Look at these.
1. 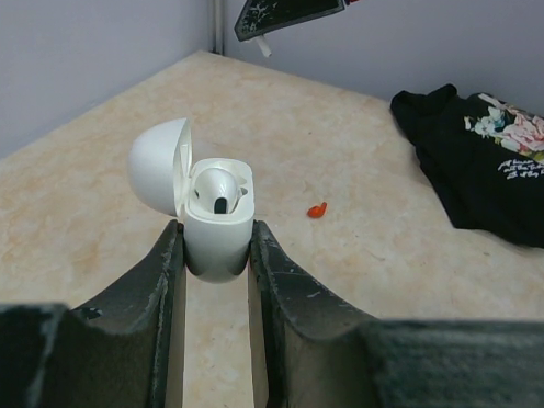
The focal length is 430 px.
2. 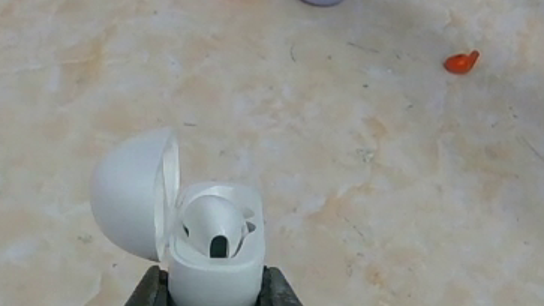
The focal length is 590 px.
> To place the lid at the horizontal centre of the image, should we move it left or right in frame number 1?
right
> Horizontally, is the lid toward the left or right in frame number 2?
left
